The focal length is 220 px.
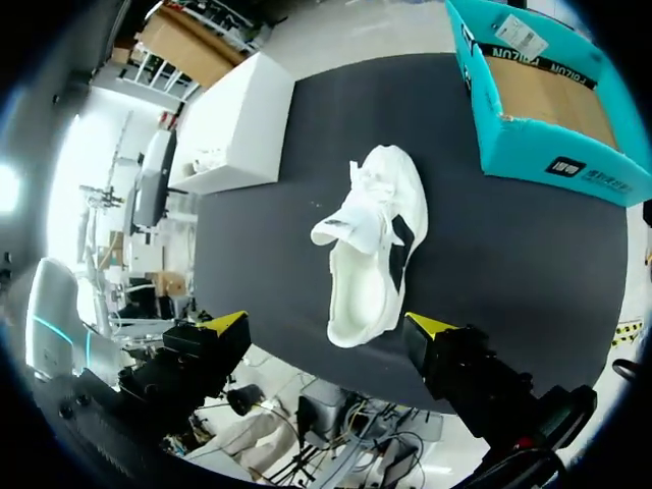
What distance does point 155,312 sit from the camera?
2.772 meters

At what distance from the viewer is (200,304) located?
0.647 m

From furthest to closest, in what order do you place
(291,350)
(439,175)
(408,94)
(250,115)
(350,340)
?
(291,350)
(250,115)
(408,94)
(439,175)
(350,340)

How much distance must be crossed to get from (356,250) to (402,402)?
0.306 m

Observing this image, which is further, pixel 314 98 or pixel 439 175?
pixel 314 98

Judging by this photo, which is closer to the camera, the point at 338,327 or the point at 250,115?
the point at 338,327

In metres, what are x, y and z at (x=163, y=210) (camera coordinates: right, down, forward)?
(-1.134, -0.207, 1.167)

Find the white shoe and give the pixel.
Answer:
(371, 255)

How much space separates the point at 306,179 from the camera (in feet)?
1.388

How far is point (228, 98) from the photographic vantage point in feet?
1.553

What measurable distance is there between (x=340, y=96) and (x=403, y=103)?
14.5cm

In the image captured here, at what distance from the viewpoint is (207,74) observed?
7.182 feet

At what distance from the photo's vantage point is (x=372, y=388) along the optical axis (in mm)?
325

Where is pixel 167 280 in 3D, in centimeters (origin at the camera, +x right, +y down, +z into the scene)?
(-198.4, 50.1, 210.5)

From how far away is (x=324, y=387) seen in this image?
986 millimetres

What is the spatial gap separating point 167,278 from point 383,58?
2.931m

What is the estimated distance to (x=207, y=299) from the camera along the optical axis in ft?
2.013

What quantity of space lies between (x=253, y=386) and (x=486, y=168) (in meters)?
2.142
